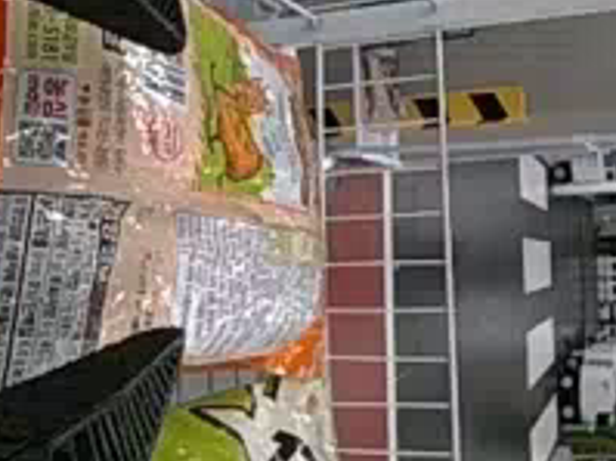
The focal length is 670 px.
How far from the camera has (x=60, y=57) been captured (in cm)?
18.9

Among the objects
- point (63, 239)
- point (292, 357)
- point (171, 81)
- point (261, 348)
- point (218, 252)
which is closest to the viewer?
point (63, 239)

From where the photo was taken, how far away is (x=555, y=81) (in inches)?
74.61

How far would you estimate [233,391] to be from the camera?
32.1cm

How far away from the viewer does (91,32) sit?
19.5 centimetres

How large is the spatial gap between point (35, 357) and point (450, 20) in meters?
0.276

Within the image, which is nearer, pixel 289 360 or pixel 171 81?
pixel 171 81

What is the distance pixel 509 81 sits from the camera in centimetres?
195.6

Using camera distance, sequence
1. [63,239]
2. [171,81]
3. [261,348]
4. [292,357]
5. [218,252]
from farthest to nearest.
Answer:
[292,357]
[261,348]
[218,252]
[171,81]
[63,239]

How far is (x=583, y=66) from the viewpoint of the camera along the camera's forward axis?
185.5 centimetres

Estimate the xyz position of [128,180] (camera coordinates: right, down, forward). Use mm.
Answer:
(-50, -15, 206)

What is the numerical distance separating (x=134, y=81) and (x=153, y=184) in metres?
0.031

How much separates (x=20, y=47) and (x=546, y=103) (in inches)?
75.96

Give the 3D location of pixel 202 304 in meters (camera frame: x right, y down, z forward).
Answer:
(-0.035, 0.025, 0.246)

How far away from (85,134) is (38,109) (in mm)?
13

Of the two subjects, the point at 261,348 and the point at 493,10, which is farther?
the point at 493,10

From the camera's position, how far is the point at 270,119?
287mm

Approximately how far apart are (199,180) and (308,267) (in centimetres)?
9.4

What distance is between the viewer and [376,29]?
387mm

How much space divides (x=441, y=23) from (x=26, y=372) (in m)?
0.278

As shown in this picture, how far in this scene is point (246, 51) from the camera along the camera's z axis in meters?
0.278

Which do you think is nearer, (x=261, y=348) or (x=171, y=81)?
(x=171, y=81)

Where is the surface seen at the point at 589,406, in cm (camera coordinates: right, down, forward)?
(336.3, 213.2, 768.2)
